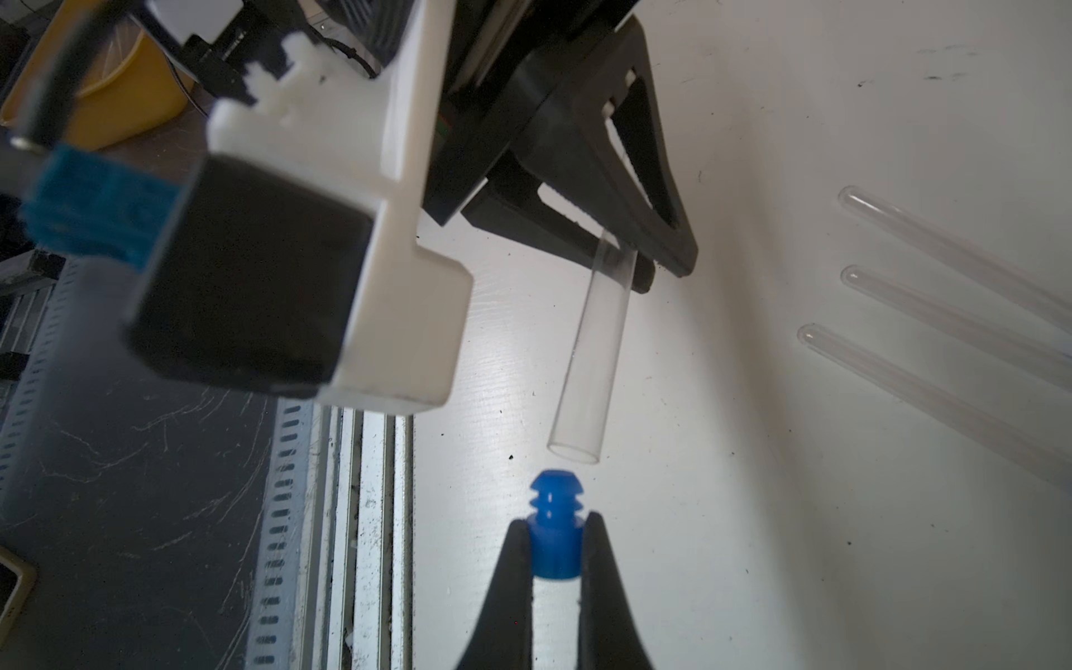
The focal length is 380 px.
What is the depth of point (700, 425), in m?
0.24
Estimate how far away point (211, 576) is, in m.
0.29
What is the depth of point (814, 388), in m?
0.23
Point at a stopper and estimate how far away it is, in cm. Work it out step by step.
Position in the image: (554, 522)
Opposite edges: (528, 525), (582, 525)
Span in pixels = 582 - 528 = 54 px
Actual span: about 1.3 cm
Depth = focal length * actual span / span in pixels = 380 * 1.3 / 54 = 9.1 cm
